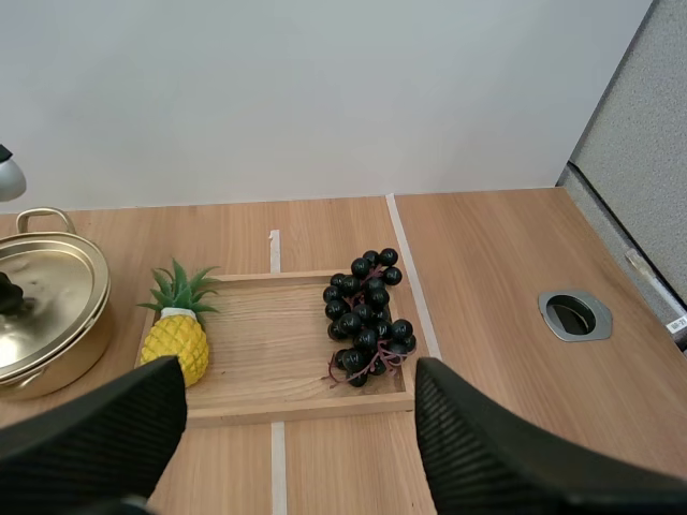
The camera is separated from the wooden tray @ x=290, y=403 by 0.375 metres.
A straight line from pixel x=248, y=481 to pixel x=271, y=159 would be 0.366 metres long.
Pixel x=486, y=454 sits 0.071 metres from the camera.
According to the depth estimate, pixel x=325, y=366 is 0.416 metres from the camera.
